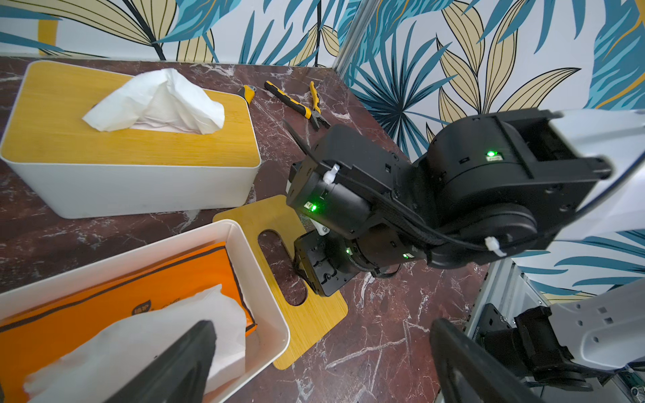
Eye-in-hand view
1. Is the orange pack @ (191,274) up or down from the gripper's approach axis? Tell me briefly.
It's down.
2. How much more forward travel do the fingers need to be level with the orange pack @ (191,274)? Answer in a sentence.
The forward distance from the fingertips along the gripper's pointing direction to the orange pack @ (191,274) is 9.2 centimeters.
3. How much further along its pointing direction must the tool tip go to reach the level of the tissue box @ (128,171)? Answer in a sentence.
The approach-axis offset between the TCP and the tissue box @ (128,171) is 14.6 centimeters.
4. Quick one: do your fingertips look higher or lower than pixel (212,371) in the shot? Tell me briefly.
The fingertips are higher in the shot.
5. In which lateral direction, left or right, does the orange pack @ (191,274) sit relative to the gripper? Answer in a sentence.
With the gripper as reference, the orange pack @ (191,274) sits to the left.
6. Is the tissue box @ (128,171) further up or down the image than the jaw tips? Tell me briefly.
In the image, the tissue box @ (128,171) appears further up.
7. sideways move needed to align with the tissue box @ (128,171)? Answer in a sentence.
The horizontal offset in the image from the tool tip to the tissue box @ (128,171) is 18.8 centimeters to the left.
